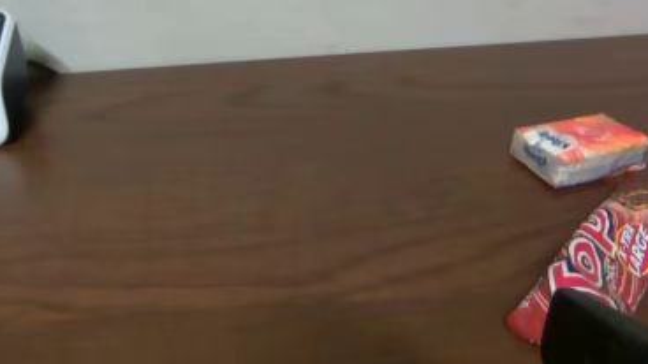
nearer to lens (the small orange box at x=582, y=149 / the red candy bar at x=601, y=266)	the red candy bar
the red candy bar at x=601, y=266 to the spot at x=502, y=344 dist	7.4 centimeters
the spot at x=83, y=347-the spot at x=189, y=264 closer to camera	the spot at x=83, y=347
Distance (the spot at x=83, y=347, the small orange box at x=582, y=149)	33.8 centimeters
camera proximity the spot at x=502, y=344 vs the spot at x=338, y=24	the spot at x=502, y=344
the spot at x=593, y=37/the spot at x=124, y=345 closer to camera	the spot at x=124, y=345
